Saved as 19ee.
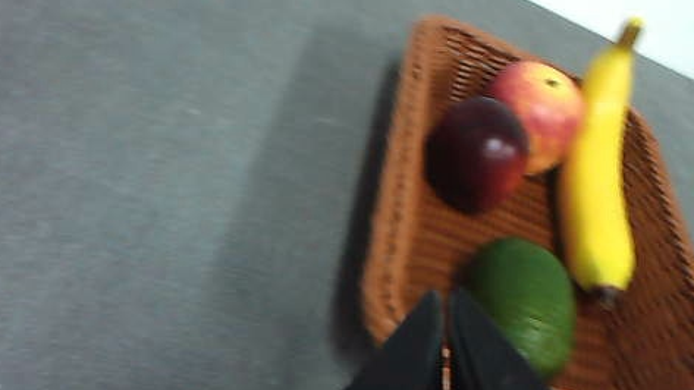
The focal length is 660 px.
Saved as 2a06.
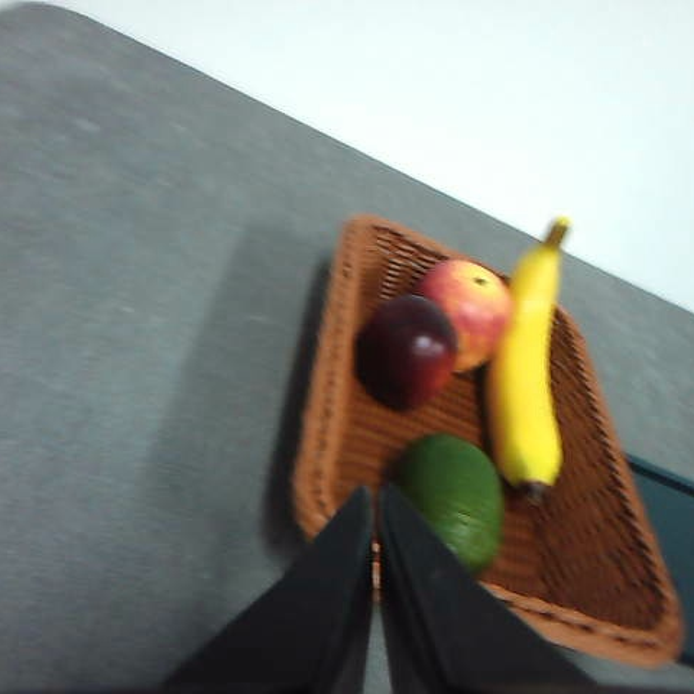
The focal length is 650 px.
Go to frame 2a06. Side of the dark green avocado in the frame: right.
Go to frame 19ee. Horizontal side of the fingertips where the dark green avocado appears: right
